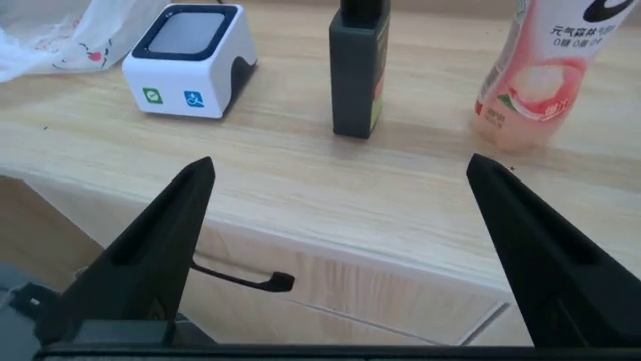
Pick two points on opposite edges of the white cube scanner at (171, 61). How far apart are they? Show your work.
Real size ≈ 13.2 cm
Opposite edges: (124, 61), (256, 61)
Apparent size = 256 - 124 = 132 px
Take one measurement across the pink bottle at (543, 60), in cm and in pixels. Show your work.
Real size ≈ 5.7 cm
Opposite edges: (507, 38), (580, 82)
Apparent size = sqrt((580 - 507)^2 + (82 - 38)^2) = 85 px
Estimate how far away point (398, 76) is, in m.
0.355
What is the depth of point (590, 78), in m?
0.328
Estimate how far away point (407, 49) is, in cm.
38.6
